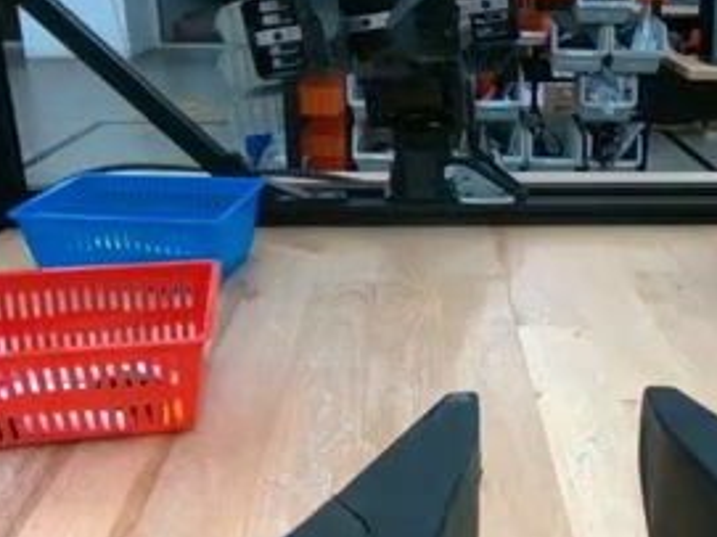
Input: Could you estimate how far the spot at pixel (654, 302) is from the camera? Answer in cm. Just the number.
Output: 58.2
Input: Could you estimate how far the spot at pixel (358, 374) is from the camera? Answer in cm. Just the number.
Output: 50.2
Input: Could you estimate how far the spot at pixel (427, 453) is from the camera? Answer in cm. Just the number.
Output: 8.4
